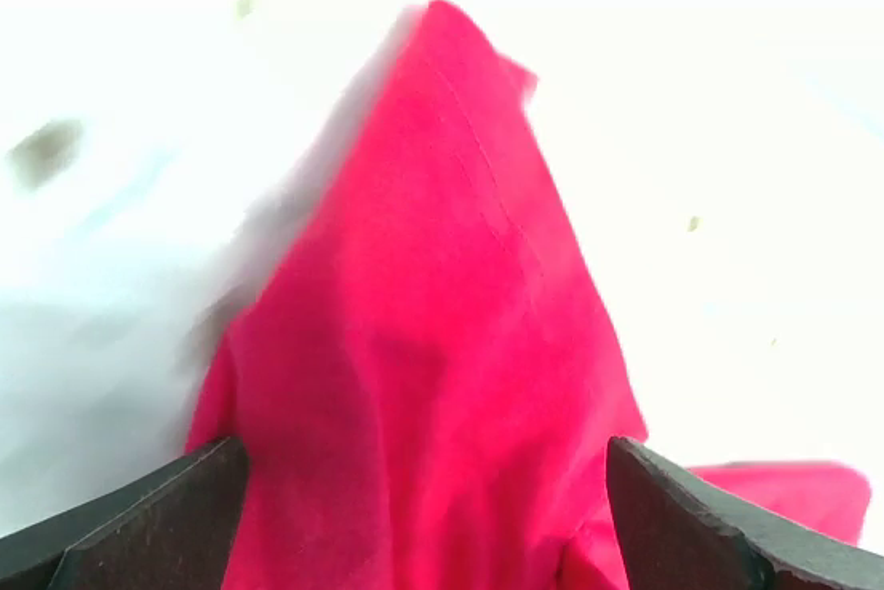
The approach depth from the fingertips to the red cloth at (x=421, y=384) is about 1.9 centimetres.
